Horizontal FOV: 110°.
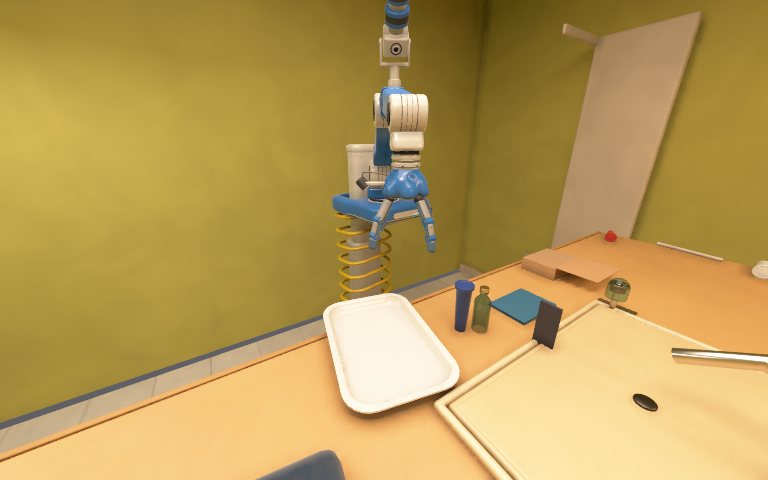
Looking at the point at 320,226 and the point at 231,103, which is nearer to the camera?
the point at 231,103

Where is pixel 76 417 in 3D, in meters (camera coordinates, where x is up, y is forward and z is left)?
(-0.961, 1.475, 1.666)

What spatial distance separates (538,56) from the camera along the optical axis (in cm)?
206.0

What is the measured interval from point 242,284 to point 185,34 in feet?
4.79

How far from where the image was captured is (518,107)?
2.26 metres

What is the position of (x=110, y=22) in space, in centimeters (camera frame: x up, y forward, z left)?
(100.3, 125.6, 126.1)

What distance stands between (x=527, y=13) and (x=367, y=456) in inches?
112.66

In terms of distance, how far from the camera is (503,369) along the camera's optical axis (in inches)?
23.54

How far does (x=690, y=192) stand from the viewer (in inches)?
60.31

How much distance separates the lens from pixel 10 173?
4.029 feet

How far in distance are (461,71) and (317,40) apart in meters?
1.30

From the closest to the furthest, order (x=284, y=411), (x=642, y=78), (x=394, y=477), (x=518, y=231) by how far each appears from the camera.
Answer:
(x=394, y=477) → (x=284, y=411) → (x=642, y=78) → (x=518, y=231)

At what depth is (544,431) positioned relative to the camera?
470mm

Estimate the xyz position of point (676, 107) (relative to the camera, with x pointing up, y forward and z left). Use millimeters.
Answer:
(738, 1517, -1630)

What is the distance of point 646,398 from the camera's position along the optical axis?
52.2 cm

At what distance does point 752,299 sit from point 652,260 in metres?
0.31

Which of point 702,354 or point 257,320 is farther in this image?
point 257,320

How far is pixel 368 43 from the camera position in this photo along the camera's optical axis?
74.56 inches

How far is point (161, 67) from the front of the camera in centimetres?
138.6

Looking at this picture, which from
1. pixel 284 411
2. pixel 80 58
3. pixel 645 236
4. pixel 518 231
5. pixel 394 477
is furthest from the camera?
pixel 518 231

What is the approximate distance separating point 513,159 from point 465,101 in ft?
2.28

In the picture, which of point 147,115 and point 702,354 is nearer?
point 702,354

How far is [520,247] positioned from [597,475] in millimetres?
2283
